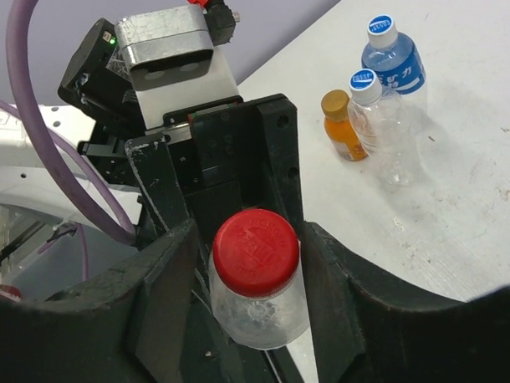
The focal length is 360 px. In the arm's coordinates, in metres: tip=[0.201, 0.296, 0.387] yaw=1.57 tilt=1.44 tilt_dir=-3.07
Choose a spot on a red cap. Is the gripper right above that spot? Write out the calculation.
Red cap: pixel (256, 245)
Spot straight below the gripper: (399, 341)
Offset right in the picture ≈ 0.012 m, ignoring height (the point only appears left of the landing spot because of the viewpoint)
Offset up in the picture ≈ -0.016 m, ignoring height (the point only appears above the landing spot because of the viewpoint)
Picture right, in the arm's axes = (cos(yaw), sin(yaw)) = (cos(1.57), sin(1.57)) = (0.001, 1.000)
Picture up, in the arm's axes = (-sin(yaw), cos(yaw)) = (-1.000, 0.001)
Move = offset right × picture right + offset up × picture up = 0.012 × (0.001, 1.000) + (-0.016) × (-1.000, 0.001) = (0.016, 0.012) m
New position = tip + move = (0.201, 0.296) + (0.016, 0.012) = (0.217, 0.308) m
Length of the move = √(0.016² + 0.012²) = 0.02000 m
Lined up (within 0.02 m)? 0.02000 ≥ 0.02, so no
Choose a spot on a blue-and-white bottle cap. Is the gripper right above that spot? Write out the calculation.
Blue-and-white bottle cap: pixel (381, 25)
Spot straight below the gripper: (399, 341)
Offset right in the picture ≈ 0.074 m, ignoring height (the point only appears left of the landing spot because of the viewpoint)
Offset up in the picture ≈ 0.297 m
Picture right, in the arm's axes = (cos(yaw), sin(yaw)) = (cos(1.57), sin(1.57)) = (0.001, 1.000)
Picture up, in the arm's axes = (-sin(yaw), cos(yaw)) = (-1.000, 0.001)
Move = offset right × picture right + offset up × picture up = 0.074 × (0.001, 1.000) + 0.297 × (-1.000, 0.001) = (-0.297, 0.074) m
New position = tip + move = (0.201, 0.296) + (-0.297, 0.074) = (-0.096, 0.370) m
Length of the move = √((-0.297)² + 0.074²) = 0.306 m
Lined up (within 0.02 m)? 0.306 ≥ 0.02, so no
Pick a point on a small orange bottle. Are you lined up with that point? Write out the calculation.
Small orange bottle: pixel (334, 102)
Spot straight below the gripper: (399, 341)
Offset right in the picture ≈ -0.009 m
Offset up in the picture ≈ 0.295 m
Picture right, in the arm's axes = (cos(yaw), sin(yaw)) = (cos(1.57), sin(1.57)) = (0.001, 1.000)
Picture up, in the arm's axes = (-sin(yaw), cos(yaw)) = (-1.000, 0.001)
Move = offset right × picture right + offset up × picture up = -0.009 × (0.001, 1.000) + 0.295 × (-1.000, 0.001) = (-0.295, -0.009) m
New position = tip + move = (0.201, 0.296) + (-0.295, -0.009) = (-0.094, 0.287) m
Length of the move = √((-0.295)² + (-0.009)²) = 0.295 m
Lined up (within 0.02 m)? 0.295 ≥ 0.02, so no
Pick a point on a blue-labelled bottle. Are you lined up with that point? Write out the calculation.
Blue-labelled bottle: pixel (391, 57)
Spot straight below the gripper: (399, 341)
Offset right in the picture ≈ 0.075 m, ignoring height (the point only appears left of the landing spot because of the viewpoint)
Offset up in the picture ≈ 0.284 m
Picture right, in the arm's axes = (cos(yaw), sin(yaw)) = (cos(1.57), sin(1.57)) = (0.001, 1.000)
Picture up, in the arm's axes = (-sin(yaw), cos(yaw)) = (-1.000, 0.001)
Move = offset right × picture right + offset up × picture up = 0.075 × (0.001, 1.000) + 0.284 × (-1.000, 0.001) = (-0.284, 0.075) m
New position = tip + move = (0.201, 0.296) + (-0.284, 0.075) = (-0.083, 0.371) m
Length of the move = √((-0.284)² + 0.075²) = 0.294 m
Lined up (within 0.02 m)? 0.294 ≥ 0.02, so no
